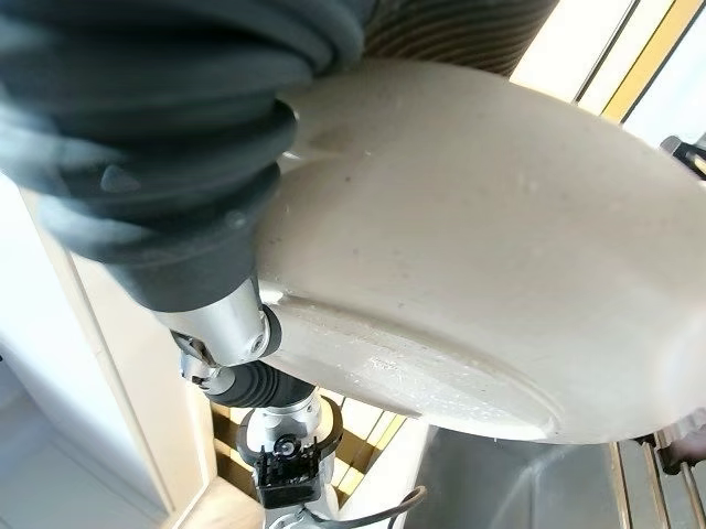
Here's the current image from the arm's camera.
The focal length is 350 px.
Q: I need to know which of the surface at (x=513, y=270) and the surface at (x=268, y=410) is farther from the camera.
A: Between the surface at (x=513, y=270) and the surface at (x=268, y=410), the object deeper in the scene is the surface at (x=268, y=410).
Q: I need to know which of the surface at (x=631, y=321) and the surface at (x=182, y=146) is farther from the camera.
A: Between the surface at (x=631, y=321) and the surface at (x=182, y=146), the object deeper in the scene is the surface at (x=631, y=321).
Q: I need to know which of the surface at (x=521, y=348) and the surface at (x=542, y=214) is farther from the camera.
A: Between the surface at (x=521, y=348) and the surface at (x=542, y=214), the object deeper in the scene is the surface at (x=521, y=348).
